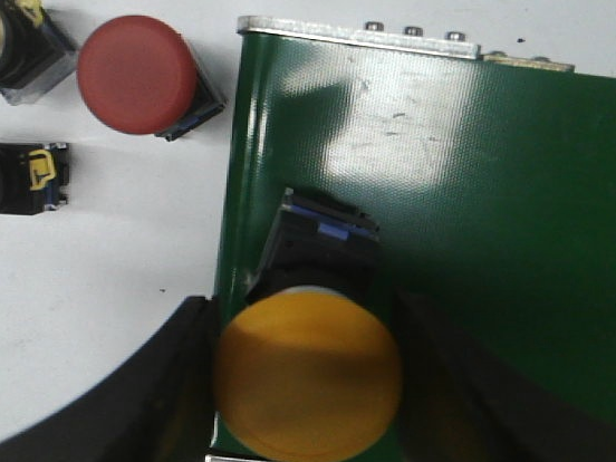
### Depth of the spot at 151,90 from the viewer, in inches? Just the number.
6.9

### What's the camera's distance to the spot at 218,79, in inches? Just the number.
9.8

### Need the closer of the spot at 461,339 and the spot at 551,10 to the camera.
spot at 461,339

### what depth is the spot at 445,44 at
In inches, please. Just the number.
7.1

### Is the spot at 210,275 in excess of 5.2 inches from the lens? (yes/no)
yes

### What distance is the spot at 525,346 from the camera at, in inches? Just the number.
7.9

